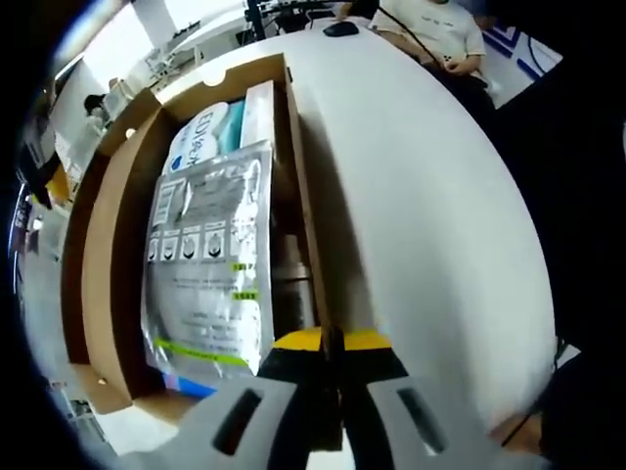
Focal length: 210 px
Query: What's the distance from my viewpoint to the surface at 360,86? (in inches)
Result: 9.5in
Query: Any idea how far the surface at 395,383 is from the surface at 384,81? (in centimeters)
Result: 35.1cm
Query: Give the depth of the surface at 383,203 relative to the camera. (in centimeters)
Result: 18.3cm
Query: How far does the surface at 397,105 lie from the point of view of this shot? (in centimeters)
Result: 22.3cm
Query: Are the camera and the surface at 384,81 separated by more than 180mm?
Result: Yes
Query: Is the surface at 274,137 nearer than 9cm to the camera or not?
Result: No
